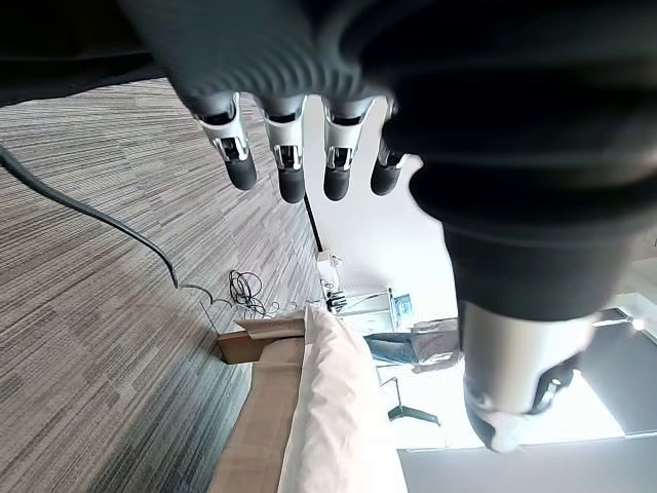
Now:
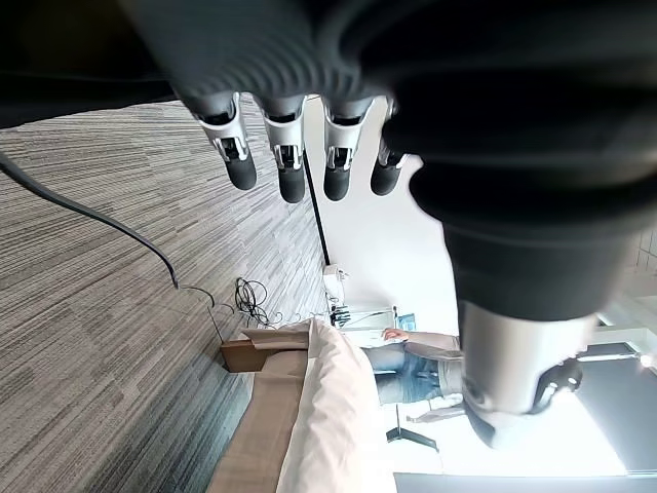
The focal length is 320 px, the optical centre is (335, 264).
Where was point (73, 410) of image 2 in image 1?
[67, 414]
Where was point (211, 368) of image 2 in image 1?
[209, 361]
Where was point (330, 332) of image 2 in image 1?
[325, 317]
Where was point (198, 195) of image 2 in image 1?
[181, 187]
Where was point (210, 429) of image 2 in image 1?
[213, 422]
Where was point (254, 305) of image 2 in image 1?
[249, 296]
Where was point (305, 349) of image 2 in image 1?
[301, 336]
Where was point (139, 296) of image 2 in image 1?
[126, 294]
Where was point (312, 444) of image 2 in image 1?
[314, 429]
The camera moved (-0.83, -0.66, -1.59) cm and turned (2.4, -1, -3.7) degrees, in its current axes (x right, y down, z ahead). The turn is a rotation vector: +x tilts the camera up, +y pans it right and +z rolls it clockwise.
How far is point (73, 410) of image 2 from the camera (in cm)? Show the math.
Same point in image 1: (67, 414)
Lens distortion: small
Corrected for the turn = (67, 414) rotated by (-2.4, 1, 3.7) degrees = (62, 411)
Parallax in x = 62 − 73 = -11 px
Pixels from centre = 62 − 335 = -273 px
Depth = (focal length × move right − pixels from centre × move ahead) ÷ parallax = (320 × (-0.83) − (-273) × (-1.59)) ÷ (-11) = (-265.6 − 434.07) ÷ (-11) = -699.67 ÷ (-11) = 63.6 cm
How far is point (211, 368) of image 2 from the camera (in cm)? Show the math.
Same point in image 1: (209, 361)
Lens distortion: small
Corrected for the turn = (209, 361) rotated by (-2.4, 1, 3.7) degrees = (207, 367)
Parallax in x = 207 − 211 = -4 px, too small to triangulate
Estimated depth ≈ 108.8 cm
